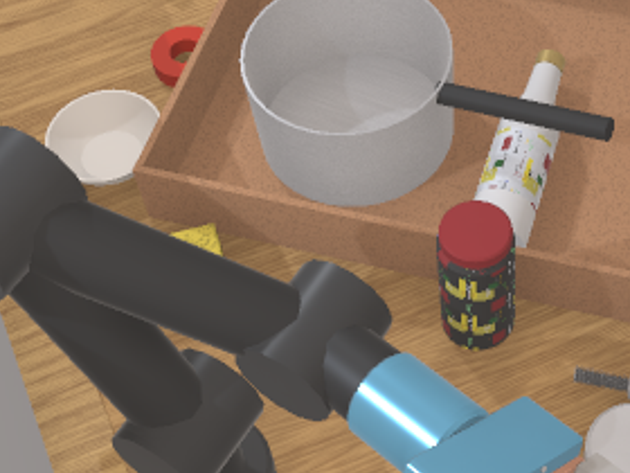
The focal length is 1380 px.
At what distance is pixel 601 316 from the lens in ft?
4.089

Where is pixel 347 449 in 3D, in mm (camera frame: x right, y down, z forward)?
(29, 185, 1204)

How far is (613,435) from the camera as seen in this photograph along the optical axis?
114.1cm

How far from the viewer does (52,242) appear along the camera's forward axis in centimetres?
95.5

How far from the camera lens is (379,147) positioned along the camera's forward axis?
1269 millimetres

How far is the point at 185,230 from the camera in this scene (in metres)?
1.309

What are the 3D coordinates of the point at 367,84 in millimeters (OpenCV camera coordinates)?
(55, -156, 1424)

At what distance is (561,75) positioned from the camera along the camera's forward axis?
137.2cm

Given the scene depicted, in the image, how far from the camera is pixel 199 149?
1405 mm

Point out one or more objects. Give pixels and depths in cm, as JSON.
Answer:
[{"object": "jar", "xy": [475, 275], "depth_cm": 113.4}]

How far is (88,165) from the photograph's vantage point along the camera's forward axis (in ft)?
4.617

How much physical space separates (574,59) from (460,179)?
7.66 inches
